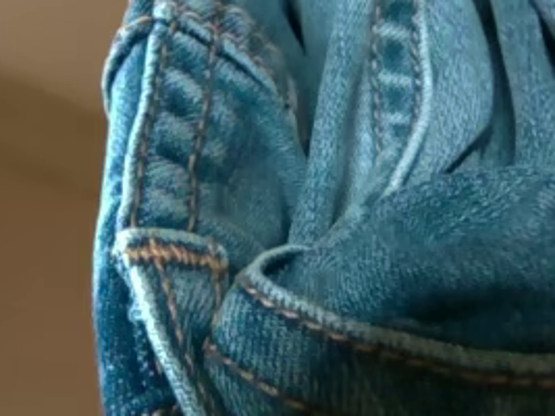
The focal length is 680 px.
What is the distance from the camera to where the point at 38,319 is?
950mm

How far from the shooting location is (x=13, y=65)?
856 mm

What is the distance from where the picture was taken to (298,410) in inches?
2.78

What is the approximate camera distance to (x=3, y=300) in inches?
36.91

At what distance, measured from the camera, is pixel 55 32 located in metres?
0.75

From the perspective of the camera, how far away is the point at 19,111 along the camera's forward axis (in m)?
0.95

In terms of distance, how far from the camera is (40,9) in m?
0.71

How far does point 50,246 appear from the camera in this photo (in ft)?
3.20
